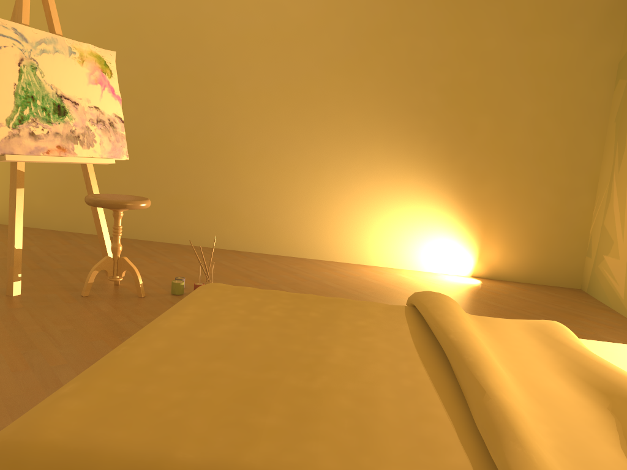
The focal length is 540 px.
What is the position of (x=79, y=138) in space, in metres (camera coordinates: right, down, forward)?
(-1.41, -0.58, 3.28)

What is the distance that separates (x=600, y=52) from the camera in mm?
4199

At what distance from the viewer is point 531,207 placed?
441 centimetres

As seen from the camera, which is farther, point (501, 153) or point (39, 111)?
point (501, 153)

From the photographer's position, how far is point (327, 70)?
4.44 m

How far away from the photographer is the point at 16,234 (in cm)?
291

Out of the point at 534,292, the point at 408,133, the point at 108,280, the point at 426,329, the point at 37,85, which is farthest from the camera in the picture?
the point at 408,133

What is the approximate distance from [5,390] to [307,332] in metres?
1.14

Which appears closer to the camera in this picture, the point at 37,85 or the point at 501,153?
the point at 37,85

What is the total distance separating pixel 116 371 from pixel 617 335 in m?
3.06

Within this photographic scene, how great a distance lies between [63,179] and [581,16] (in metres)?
4.49

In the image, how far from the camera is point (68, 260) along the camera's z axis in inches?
149

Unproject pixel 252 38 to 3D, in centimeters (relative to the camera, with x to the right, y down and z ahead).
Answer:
(-50, -162, 448)

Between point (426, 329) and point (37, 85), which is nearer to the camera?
point (426, 329)

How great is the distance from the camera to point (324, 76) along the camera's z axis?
4.45 m

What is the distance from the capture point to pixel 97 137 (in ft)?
11.2

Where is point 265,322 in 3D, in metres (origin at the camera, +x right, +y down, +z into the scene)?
(-0.13, 0.24, 1.47)

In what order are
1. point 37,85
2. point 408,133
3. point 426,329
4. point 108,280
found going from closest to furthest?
point 426,329, point 37,85, point 108,280, point 408,133

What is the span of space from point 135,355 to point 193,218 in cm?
366

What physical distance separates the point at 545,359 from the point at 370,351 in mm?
459

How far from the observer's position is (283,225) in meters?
4.66

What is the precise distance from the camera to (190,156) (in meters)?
4.67

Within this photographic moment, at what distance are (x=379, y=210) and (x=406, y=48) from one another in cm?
132
